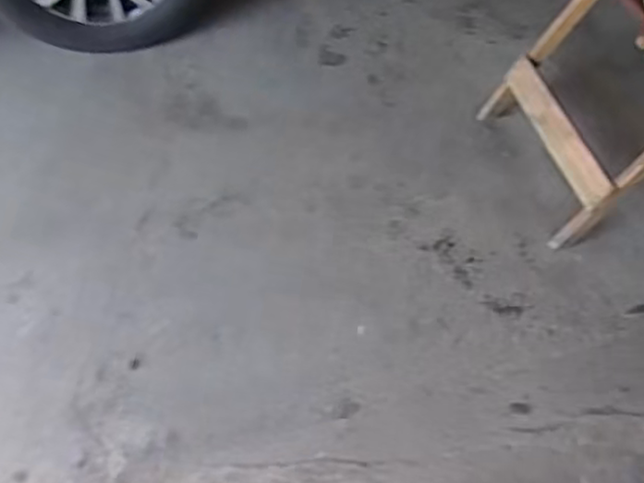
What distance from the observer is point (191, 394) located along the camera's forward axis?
1.554 metres

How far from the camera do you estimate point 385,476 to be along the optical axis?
1.442 meters

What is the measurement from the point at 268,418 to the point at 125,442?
11.93 inches

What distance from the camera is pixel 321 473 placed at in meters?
1.455

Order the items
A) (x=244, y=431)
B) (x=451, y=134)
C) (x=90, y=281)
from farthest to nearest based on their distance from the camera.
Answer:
(x=451, y=134), (x=90, y=281), (x=244, y=431)

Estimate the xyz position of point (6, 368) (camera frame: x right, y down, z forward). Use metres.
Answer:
(-0.701, 0.274, 1.604)

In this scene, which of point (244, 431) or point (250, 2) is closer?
point (244, 431)

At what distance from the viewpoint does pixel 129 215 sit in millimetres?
1777

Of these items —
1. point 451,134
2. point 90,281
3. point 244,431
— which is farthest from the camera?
point 451,134

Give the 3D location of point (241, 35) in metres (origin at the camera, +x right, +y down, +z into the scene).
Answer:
(-0.246, -0.641, 2.048)

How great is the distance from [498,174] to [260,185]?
657 mm

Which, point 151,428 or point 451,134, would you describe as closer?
point 151,428

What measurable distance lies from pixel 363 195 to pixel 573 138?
0.559 metres

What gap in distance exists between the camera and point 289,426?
59.54 inches

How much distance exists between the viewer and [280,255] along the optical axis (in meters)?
1.693

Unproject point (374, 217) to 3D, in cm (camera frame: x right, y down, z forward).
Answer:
(14.1, -7.0, 178.3)

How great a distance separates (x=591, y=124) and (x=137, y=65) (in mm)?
1348

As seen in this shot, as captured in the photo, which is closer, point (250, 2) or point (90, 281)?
point (90, 281)

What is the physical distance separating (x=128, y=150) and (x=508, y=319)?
110.0cm

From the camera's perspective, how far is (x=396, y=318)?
1620mm

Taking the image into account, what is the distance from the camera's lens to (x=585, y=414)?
147.3 cm

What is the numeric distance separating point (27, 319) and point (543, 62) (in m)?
1.473

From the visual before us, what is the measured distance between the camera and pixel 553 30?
1784 mm
